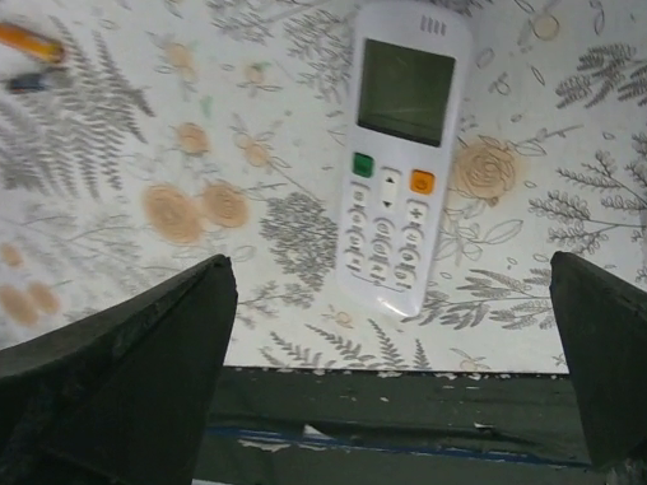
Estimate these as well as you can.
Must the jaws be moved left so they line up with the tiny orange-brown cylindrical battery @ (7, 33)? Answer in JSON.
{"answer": true}

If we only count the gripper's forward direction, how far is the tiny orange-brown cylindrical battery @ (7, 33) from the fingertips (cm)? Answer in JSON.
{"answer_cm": 17.0}

